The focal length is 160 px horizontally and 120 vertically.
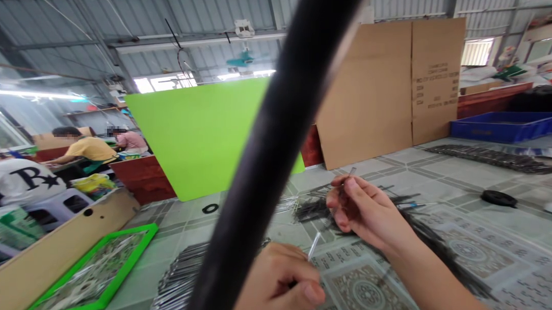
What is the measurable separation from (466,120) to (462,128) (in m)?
0.081

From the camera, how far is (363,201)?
0.183 meters

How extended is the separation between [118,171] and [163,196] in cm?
23.5

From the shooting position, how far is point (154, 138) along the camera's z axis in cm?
65.2

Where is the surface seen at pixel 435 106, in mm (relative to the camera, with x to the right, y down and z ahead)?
(927, -377, 901)

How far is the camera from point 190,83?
315.4 cm

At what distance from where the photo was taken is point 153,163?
683mm

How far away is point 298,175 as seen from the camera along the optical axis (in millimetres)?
800

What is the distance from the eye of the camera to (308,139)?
2.606ft

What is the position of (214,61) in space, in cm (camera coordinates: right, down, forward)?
(-121.1, -245.8, 301.7)

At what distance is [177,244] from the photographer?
0.514 m

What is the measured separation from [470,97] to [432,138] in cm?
38.1

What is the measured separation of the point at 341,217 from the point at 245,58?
1.390m

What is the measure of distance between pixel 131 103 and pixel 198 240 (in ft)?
2.209

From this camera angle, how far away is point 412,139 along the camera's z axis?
3.159 feet

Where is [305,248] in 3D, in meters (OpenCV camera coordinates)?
(0.077, 0.314, 0.428)

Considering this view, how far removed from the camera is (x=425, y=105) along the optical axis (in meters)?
0.884

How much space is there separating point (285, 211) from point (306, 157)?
39.9 centimetres
